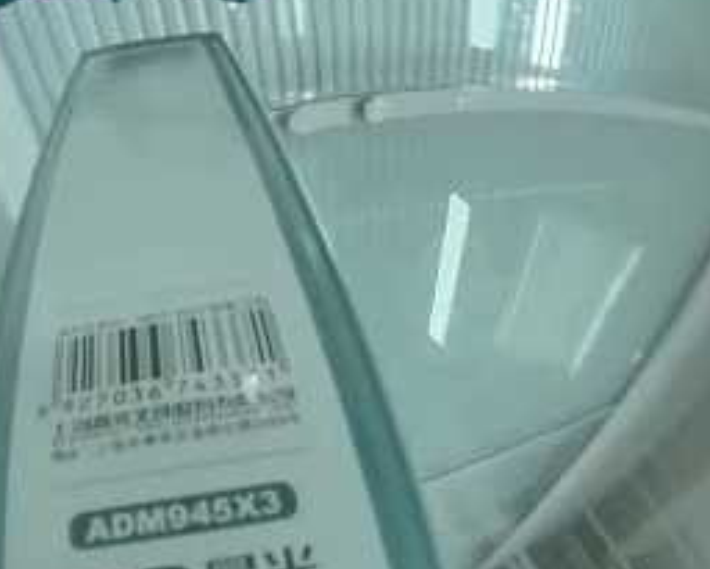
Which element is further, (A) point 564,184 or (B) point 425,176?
(A) point 564,184

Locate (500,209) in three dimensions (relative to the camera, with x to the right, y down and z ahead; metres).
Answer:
(0.242, -0.131, 0.756)

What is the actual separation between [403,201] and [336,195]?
0.108 metres

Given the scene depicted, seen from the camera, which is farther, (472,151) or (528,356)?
(528,356)

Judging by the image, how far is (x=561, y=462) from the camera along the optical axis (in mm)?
1703

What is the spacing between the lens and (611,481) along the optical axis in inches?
85.21

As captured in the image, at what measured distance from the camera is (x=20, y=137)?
13.02 inches

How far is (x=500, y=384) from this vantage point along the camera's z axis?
108.9 cm

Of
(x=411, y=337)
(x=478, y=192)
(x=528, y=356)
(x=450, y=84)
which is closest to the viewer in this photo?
(x=450, y=84)

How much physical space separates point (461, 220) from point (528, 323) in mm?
374

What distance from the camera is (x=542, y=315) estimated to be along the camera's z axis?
3.234ft

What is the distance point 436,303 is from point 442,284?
0.041 meters

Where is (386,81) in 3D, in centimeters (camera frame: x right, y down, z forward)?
(4.6, -25.2, 55.7)

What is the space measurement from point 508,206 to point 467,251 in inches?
4.01

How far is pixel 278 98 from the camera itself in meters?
0.509

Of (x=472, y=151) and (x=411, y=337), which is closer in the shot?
(x=472, y=151)

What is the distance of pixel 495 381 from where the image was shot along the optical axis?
1073mm

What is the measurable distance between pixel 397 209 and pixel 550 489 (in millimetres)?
1913

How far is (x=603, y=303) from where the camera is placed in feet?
3.531

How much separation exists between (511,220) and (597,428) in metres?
1.245

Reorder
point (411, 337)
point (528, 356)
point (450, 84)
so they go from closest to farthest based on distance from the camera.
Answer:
point (450, 84) < point (411, 337) < point (528, 356)

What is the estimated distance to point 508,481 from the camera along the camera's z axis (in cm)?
159.4

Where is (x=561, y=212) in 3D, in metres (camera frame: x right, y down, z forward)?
(0.380, -0.148, 0.823)
